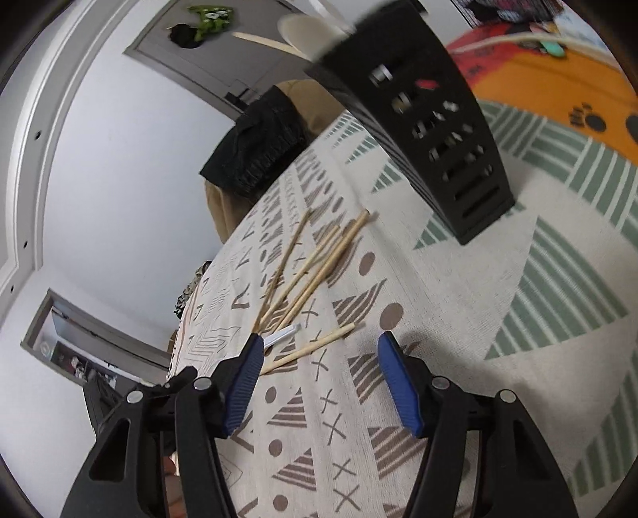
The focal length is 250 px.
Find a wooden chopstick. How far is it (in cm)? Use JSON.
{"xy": [326, 240], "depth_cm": 22.0}
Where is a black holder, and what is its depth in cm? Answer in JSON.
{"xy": [393, 72], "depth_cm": 6.3}
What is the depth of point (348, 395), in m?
0.134
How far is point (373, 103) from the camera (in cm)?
7.2
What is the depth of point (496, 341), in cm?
8.8
